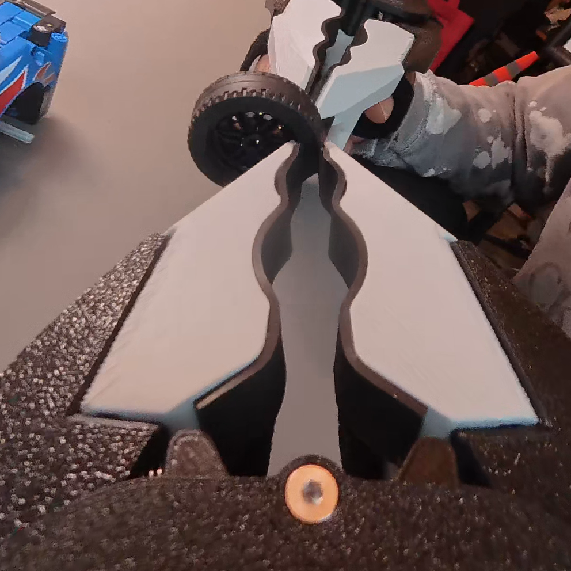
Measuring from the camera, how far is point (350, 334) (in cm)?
7.8

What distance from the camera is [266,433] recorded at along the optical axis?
8.08 inches

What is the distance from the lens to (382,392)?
0.232 feet

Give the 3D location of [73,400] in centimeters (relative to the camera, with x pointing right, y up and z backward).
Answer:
(-2.9, -1.5, -7.1)

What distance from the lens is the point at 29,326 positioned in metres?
0.184

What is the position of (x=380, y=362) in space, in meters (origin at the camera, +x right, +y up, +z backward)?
(0.015, -0.011, -0.074)

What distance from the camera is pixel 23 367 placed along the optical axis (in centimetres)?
7.6

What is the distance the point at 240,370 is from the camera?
73 millimetres

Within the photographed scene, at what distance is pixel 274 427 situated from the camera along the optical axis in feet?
0.691

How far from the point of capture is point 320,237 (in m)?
0.304

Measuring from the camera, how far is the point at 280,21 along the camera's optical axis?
0.180 meters
